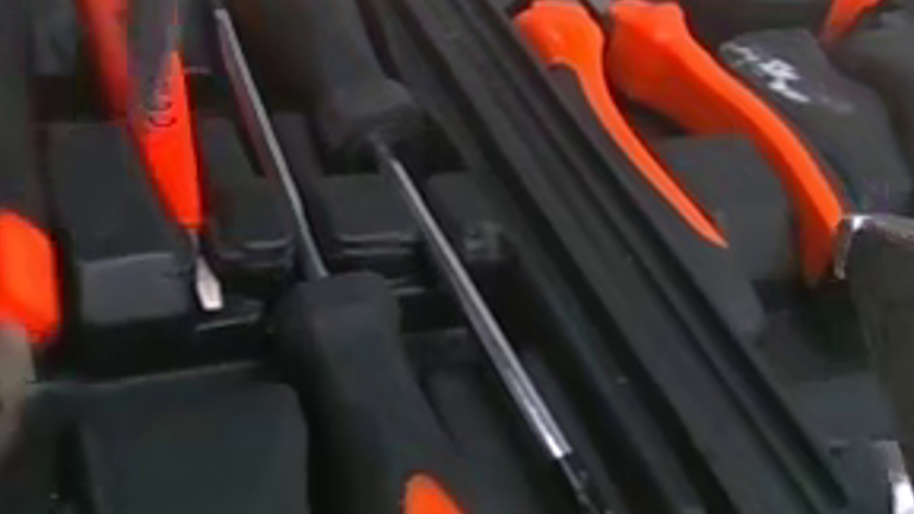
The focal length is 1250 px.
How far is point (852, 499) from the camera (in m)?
0.200
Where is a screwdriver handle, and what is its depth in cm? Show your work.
Location: (290, 1)
Opposite edges: (257, 66), (356, 9)
Span in the image = √((356 - 257)² + (66 - 9)²) = 114 px
Physical span ≈ 2.6 cm
Depth = focal length × physical span / span in the image = 1250 × 2.6 / 114 = 28.5 cm
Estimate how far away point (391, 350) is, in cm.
21.3
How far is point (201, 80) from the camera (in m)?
0.281
